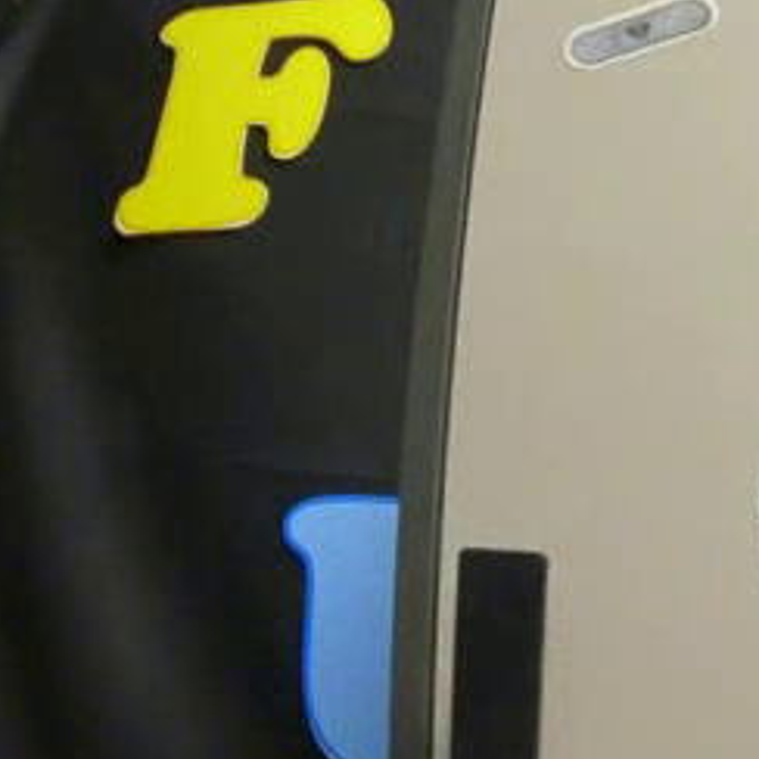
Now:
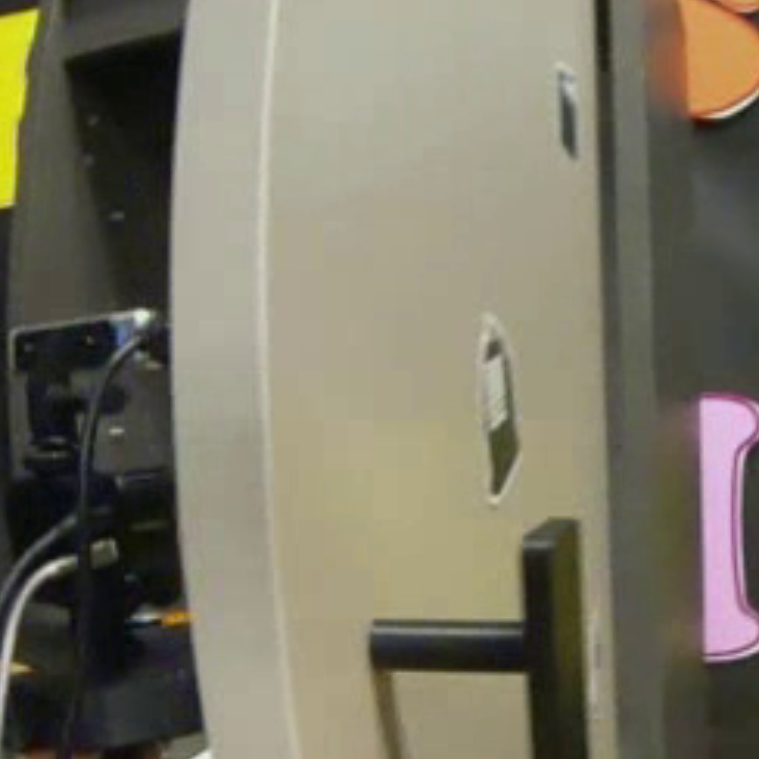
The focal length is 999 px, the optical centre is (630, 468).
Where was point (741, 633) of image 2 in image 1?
out of view
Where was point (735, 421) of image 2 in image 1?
out of view
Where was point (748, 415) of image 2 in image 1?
out of view
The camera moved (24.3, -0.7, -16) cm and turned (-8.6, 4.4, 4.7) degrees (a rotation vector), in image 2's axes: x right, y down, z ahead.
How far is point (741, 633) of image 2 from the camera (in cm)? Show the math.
Same point in image 1: out of view, so can't triangulate
Depth by eye ~ 99.3 cm
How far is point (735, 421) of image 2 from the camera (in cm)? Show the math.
Same point in image 1: out of view, so can't triangulate
Depth by eye ~ 98.1 cm
